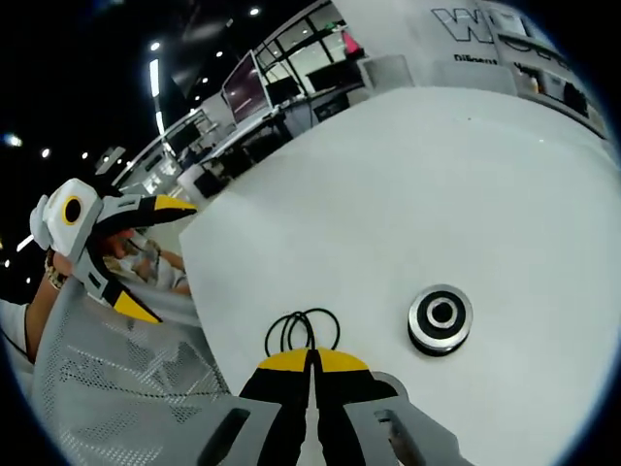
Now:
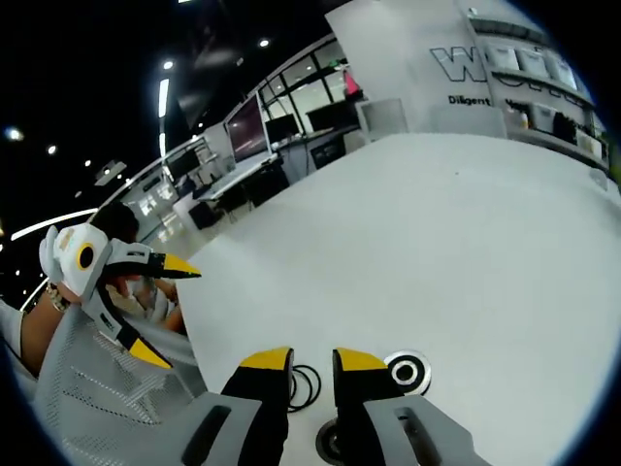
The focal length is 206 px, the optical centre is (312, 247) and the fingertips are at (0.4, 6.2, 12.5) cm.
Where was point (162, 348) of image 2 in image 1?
[159, 308]
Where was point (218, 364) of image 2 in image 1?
[225, 323]
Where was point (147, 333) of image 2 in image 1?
[142, 294]
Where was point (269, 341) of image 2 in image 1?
[281, 294]
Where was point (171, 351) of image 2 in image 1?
[170, 313]
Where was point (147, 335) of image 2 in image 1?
[143, 296]
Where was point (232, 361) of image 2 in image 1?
[241, 321]
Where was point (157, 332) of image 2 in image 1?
[155, 294]
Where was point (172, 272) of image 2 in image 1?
[164, 211]
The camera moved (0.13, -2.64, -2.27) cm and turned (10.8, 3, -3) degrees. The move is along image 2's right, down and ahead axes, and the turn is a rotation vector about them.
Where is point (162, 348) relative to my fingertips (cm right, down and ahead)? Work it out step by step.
Same point in image 1: (159, 308)
Lens distortion: too large to triangulate
Depth ~ 21.0 cm
Right of the camera ~ -21.6 cm
Down from the camera ~ 14.4 cm
From the fingertips = (right, down, depth) - fingertips = (-21.6, 14.4, 21.0) - (0.4, 6.2, 12.5) = (-22.0, 8.2, 8.5) cm
Would closing now pinch that exact spot? no
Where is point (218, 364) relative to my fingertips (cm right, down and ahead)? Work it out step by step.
Same point in image 1: (225, 323)
Lens distortion: too large to triangulate
Depth ~ 19.6 cm
Right of the camera ~ -11.1 cm
Down from the camera ~ 13.8 cm
From the fingertips = (right, down, depth) - fingertips = (-11.1, 13.8, 19.6) - (0.4, 6.2, 12.5) = (-11.5, 7.6, 7.1) cm
Would closing now pinch that exact spot? no
